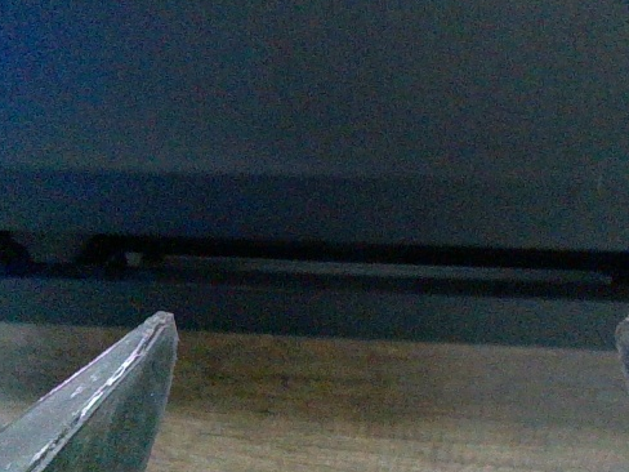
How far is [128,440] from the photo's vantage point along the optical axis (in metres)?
0.09

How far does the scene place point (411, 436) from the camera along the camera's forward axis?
1.389ft

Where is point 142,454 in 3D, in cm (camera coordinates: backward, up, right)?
(-9.3, -3.8, -3.0)

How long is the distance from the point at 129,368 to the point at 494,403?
401 millimetres

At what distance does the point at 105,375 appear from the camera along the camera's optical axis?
0.08 metres

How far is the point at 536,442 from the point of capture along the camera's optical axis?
1.339 ft

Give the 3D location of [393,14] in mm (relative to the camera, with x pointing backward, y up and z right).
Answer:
(-174, 77, 28)

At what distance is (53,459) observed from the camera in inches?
2.74

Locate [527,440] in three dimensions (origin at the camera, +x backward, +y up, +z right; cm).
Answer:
(-41.0, -16.6, 17.4)

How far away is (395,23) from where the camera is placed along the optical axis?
0.576 ft

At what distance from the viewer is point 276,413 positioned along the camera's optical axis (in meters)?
0.44

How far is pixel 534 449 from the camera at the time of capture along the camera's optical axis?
40.8 centimetres

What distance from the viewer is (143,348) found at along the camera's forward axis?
0.296 ft
